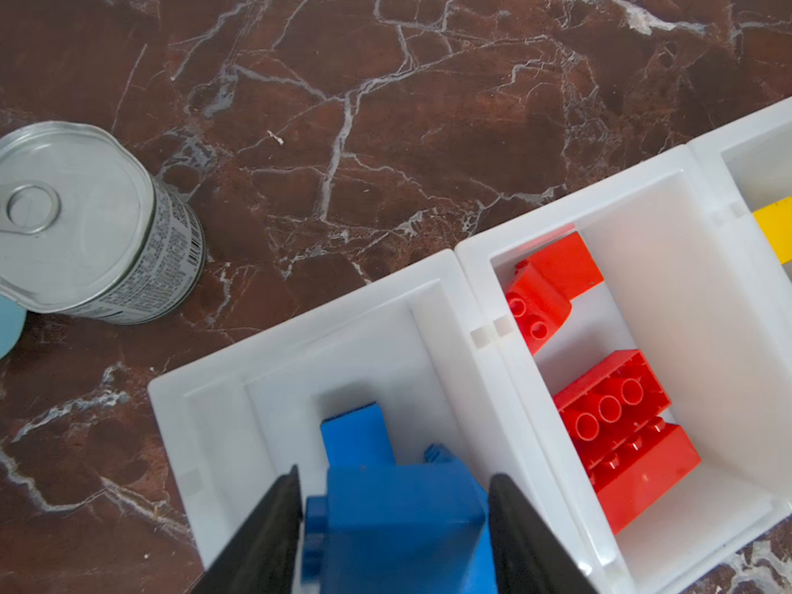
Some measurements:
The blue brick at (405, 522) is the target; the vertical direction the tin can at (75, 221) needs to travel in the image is down.
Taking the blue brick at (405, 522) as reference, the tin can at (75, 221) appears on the left side in the photo.
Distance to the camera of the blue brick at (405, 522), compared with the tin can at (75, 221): closer.
